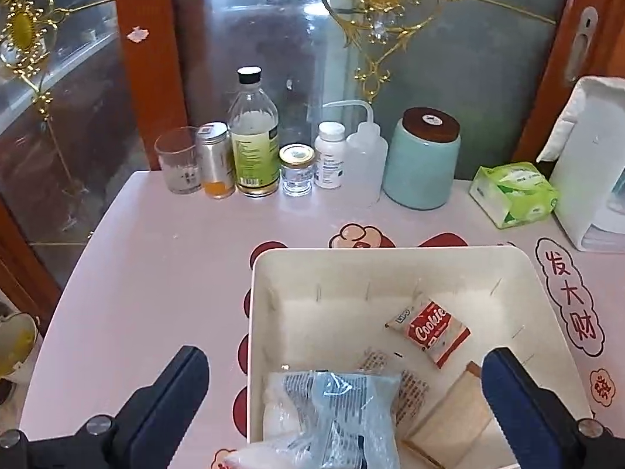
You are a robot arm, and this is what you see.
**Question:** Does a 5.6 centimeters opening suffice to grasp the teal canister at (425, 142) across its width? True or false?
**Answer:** false

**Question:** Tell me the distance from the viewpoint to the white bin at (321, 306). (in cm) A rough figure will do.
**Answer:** 43 centimeters

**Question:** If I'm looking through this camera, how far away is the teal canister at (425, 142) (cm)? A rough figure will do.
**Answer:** 48 centimeters

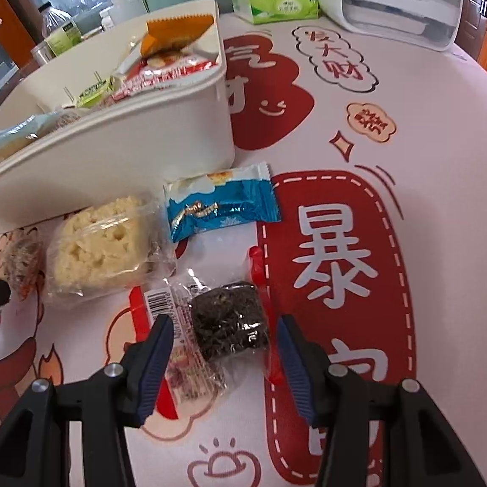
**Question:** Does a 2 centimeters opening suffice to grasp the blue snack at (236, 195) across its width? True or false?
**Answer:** false

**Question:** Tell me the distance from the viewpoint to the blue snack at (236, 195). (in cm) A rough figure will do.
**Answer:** 16 centimeters

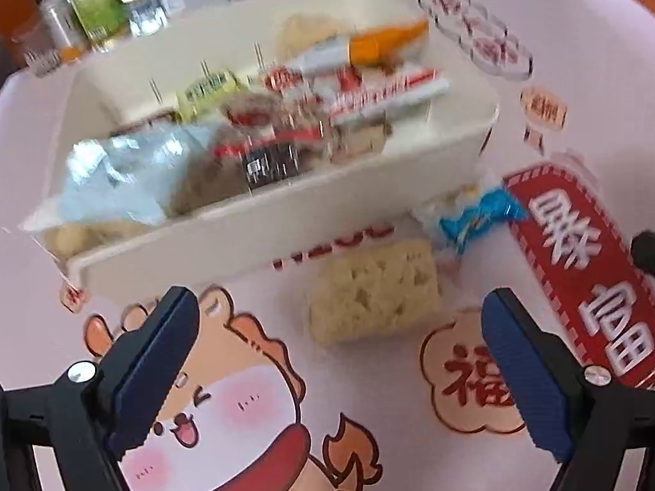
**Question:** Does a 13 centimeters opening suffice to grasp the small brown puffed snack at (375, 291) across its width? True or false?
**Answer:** true

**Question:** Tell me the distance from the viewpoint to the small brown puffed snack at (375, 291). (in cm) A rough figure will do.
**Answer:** 23 centimeters

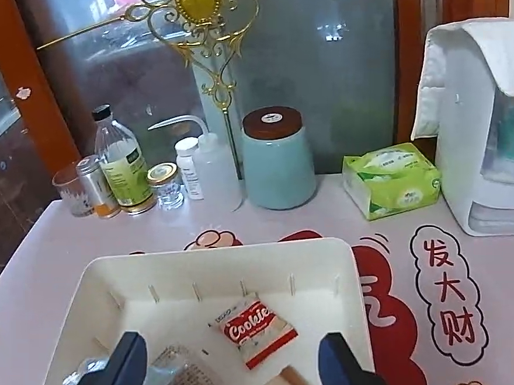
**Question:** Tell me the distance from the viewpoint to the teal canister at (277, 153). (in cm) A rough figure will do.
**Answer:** 48 centimeters

